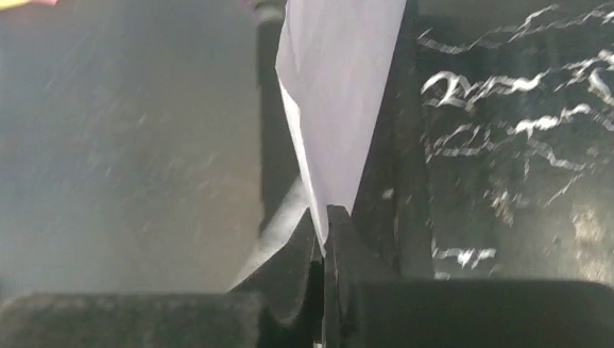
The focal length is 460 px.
Q: Is the point at (178,216) further away from the camera than the point at (18,3)?
A: No.
Q: Is the point at (137,284) further away from the camera than the point at (396,253)?
A: Yes.
Q: Is the point at (545,151) further away from the camera than the point at (239,116)?
A: No.
Q: I want to know how far the point at (396,253) is from the point at (239,116). Give it in cm. A rough figure will do. Digits only.
A: 19
Q: What depth would a depth sensor at the camera report for the point at (250,161), in cm? A rough figure will do. Digits only.
A: 42
Q: In the actual world, the point at (18,3) is how far from the point at (545,151), in cm? A rough figure will do. Digits only.
A: 62
Q: Distance from the point at (178,216) to the point at (137,284), in cm? A rough figure will do. Digits only.
A: 8
